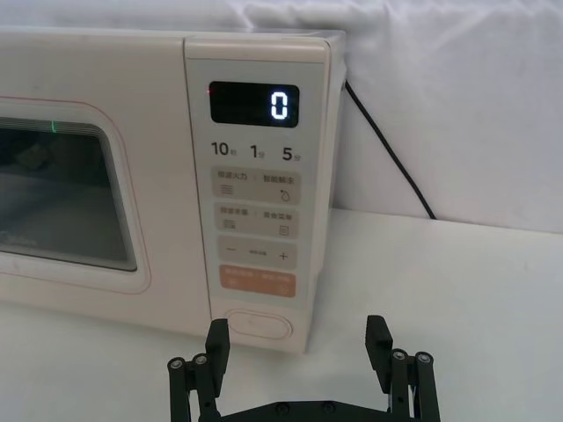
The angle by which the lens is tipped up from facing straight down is 60°.
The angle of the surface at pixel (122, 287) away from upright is 1°.
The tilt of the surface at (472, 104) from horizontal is 88°.
